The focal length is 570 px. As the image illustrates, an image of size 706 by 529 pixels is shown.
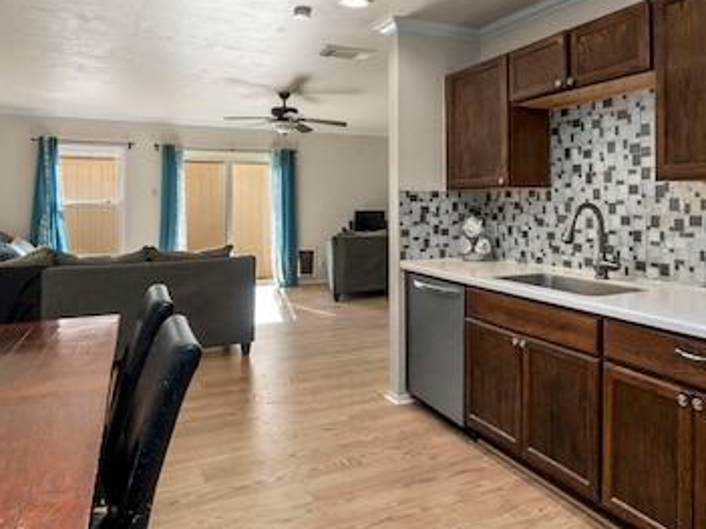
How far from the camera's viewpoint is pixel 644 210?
8.59 feet

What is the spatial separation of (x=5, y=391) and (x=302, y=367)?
293cm

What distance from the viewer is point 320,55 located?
432cm

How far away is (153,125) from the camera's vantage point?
790cm

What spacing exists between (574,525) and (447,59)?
2686 millimetres

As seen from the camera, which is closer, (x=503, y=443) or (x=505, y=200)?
(x=503, y=443)

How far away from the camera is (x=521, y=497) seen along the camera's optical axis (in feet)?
8.03

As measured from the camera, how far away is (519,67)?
2872mm

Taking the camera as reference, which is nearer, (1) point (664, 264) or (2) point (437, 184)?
(1) point (664, 264)

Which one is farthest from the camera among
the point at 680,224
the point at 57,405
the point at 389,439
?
the point at 389,439

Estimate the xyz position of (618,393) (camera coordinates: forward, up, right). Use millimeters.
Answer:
(2055, -462, 972)

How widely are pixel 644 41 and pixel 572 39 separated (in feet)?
1.38

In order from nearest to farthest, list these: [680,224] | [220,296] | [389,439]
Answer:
[680,224] < [389,439] < [220,296]

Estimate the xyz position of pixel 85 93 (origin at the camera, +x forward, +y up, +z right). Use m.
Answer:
(6.06, 1.80, -2.76)

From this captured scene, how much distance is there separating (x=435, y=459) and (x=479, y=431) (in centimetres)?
27

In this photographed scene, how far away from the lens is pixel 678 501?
185cm

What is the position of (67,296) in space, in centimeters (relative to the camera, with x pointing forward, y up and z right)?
(427, -20, -199)

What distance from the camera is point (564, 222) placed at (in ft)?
10.3

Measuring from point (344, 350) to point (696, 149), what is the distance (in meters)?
3.32

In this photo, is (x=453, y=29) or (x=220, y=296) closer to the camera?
(x=453, y=29)

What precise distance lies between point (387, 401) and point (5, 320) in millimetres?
2652

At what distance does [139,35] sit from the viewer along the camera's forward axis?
3.90 metres

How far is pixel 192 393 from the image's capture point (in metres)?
3.89
